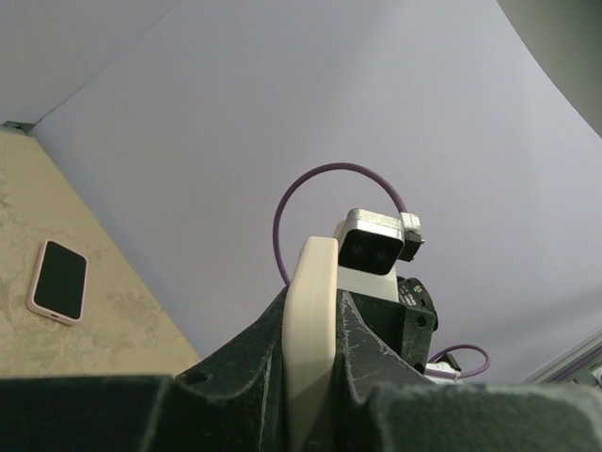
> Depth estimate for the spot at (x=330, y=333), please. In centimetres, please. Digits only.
10.0
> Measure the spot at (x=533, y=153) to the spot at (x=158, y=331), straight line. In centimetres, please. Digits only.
80.9
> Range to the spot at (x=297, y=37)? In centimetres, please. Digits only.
81.3
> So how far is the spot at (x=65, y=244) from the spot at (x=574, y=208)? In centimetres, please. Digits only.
94.8
